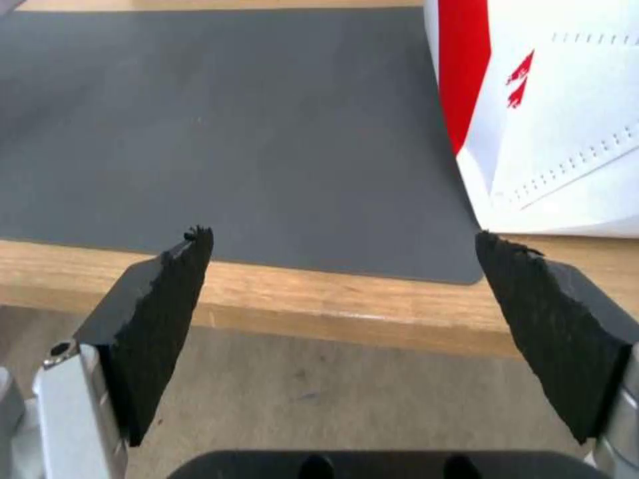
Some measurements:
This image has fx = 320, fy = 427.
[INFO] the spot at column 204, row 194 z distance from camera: 0.249 m
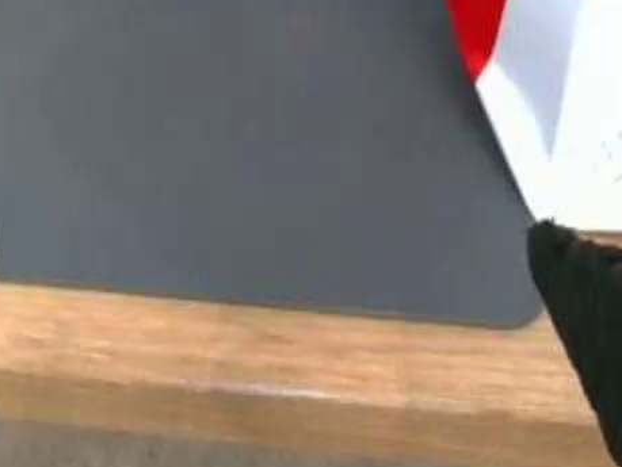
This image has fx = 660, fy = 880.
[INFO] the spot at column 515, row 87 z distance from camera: 0.219 m
